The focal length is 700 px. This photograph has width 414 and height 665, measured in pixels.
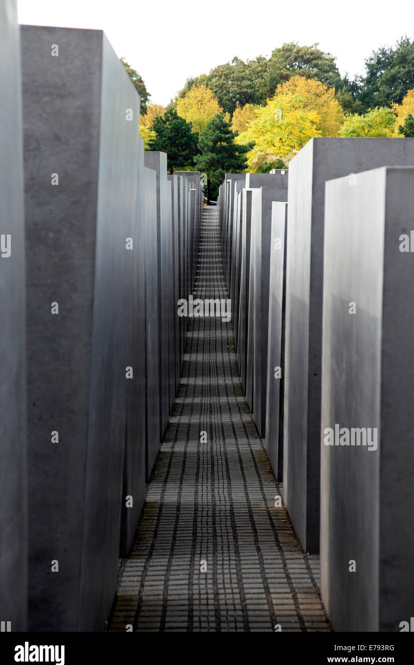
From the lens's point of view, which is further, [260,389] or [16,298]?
[260,389]

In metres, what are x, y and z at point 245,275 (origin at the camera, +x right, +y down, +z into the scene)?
(0.74, -1.08, 13.37)

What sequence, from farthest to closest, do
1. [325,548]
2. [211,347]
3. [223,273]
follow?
[223,273] > [211,347] > [325,548]

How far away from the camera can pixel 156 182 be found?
8824 millimetres

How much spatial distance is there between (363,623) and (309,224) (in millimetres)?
3190

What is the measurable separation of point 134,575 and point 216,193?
53.0 m

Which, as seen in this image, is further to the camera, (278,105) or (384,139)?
(278,105)

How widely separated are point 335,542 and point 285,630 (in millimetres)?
692

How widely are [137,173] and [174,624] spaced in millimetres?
3415

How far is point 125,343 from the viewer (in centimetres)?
500

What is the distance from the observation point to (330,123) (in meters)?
62.8

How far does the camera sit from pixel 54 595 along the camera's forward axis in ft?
11.3

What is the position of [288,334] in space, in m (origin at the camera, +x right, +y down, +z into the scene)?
(0.83, 0.03, 7.07)

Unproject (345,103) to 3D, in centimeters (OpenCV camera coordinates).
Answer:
(1403, -2310, 7084)

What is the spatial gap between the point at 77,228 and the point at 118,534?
2.43 meters

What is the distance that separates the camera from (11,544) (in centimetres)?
277

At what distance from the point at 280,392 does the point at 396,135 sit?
46466 millimetres

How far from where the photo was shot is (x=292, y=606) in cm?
486

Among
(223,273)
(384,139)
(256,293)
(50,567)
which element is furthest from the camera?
(223,273)

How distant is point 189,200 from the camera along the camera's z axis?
23.2 meters

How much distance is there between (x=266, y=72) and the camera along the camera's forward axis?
260ft

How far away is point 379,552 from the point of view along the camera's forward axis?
125 inches

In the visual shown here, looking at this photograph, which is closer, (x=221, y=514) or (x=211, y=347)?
(x=221, y=514)
